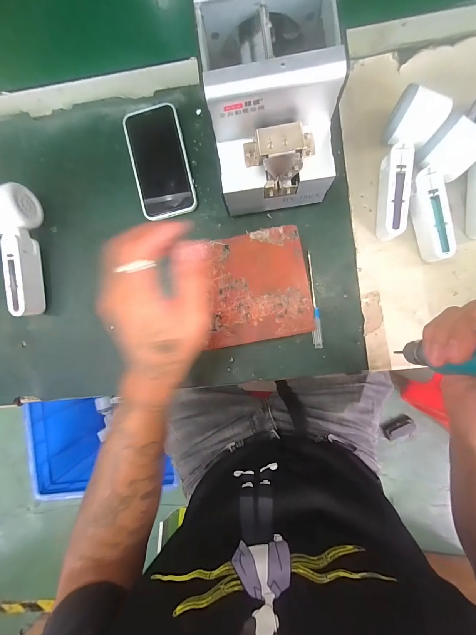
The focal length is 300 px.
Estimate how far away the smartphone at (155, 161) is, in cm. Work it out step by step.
Edge pixels: (147, 108), (172, 217)
True size across the line of sight ≈ 15.1 cm
Size in pixels = √((172 - 147)² + (217 - 108)²) = 112 px
Depth = focal length × true size / size in pixels = 300 × 15.1 / 112 = 40.4 cm
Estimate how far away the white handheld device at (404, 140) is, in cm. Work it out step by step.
Edge pixels: (433, 90), (376, 237)
True size across the line of sight ≈ 18.7 cm
Size in pixels = √((433 - 376)² + (237 - 90)²) = 158 px
Depth = focal length × true size / size in pixels = 300 × 18.7 / 158 = 35.5 cm
